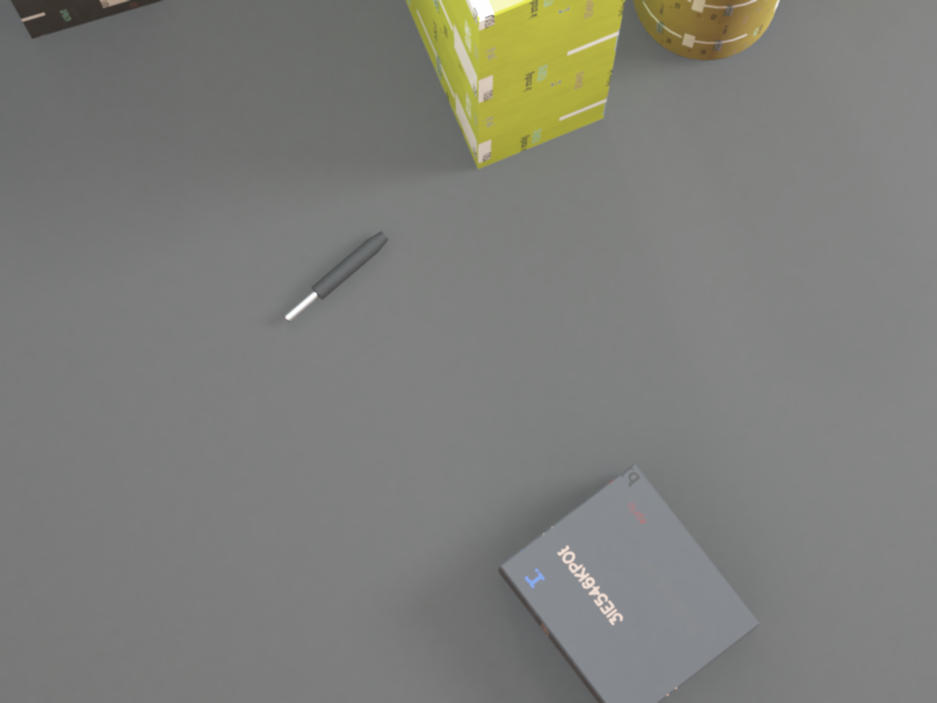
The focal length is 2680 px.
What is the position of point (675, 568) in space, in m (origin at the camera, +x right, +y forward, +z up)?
(0.088, 1.144, -0.093)

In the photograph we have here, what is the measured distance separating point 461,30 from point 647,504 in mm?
230

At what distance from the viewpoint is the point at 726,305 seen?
119.3 centimetres

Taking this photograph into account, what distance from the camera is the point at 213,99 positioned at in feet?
3.970

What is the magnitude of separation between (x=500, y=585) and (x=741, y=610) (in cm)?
10.7

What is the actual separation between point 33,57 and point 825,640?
17.35 inches

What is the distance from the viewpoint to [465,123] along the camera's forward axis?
117.5 cm

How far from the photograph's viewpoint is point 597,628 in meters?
1.139

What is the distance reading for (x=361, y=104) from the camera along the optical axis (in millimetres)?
1210

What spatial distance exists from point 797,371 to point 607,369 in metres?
0.085

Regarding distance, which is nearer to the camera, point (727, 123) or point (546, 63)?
point (546, 63)

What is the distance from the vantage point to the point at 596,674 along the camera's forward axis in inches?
44.72

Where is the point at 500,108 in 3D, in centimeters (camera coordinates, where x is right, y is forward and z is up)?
(1.3, 111.5, 10.1)

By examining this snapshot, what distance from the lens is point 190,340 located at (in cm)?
119.1

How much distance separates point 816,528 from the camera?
1175 mm

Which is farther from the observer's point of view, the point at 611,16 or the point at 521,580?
the point at 521,580
